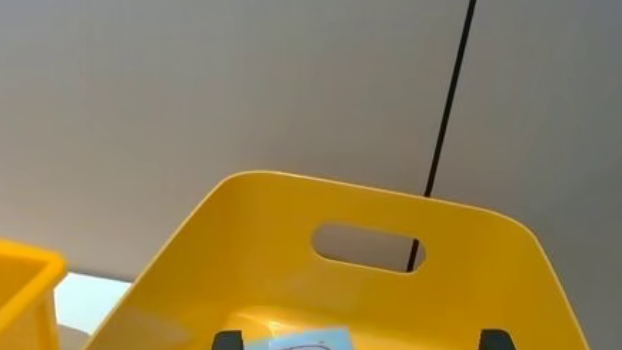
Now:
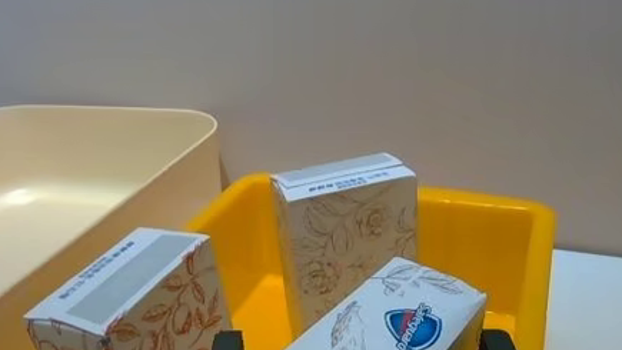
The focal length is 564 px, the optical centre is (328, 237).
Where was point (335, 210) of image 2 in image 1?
out of view
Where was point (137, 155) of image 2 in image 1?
out of view
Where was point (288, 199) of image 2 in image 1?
out of view
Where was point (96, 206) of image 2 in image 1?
out of view
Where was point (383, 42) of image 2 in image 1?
out of view
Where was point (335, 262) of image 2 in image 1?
out of view
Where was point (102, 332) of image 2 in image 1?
out of view
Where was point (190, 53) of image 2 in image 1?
out of view
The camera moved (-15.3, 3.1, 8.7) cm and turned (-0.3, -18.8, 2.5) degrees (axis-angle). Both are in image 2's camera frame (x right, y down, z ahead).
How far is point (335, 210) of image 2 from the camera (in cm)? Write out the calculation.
In image 1: out of view, so can't triangulate
Depth ≈ 24.4 cm
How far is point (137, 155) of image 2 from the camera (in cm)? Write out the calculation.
In image 1: out of view, so can't triangulate
Depth ≈ 46.1 cm
